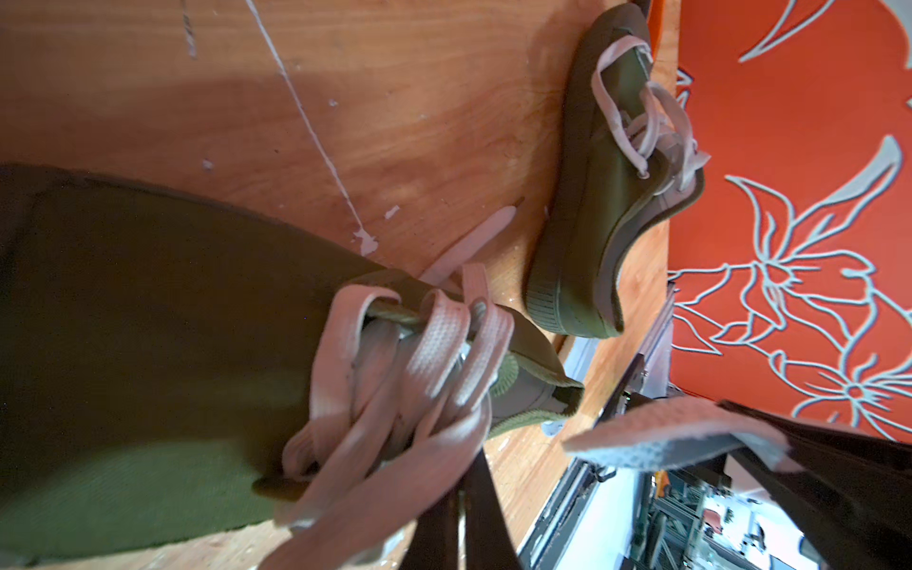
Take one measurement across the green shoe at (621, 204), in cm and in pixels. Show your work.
Real span: about 22.2 cm
Edges: (594, 337), (651, 59)
Span in the image = sqrt((651 - 594)^2 + (337 - 59)^2) = 284 px
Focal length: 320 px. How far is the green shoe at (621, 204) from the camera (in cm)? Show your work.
Distance = focal length * real span / span in the image = 320 * 22.2 / 284 = 25.0 cm
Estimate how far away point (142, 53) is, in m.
0.100
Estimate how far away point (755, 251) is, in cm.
56.0
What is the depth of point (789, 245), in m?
0.526
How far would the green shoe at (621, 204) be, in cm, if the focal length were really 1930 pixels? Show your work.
Distance = focal length * real span / span in the image = 1930 * 22.2 / 284 = 150.9 cm
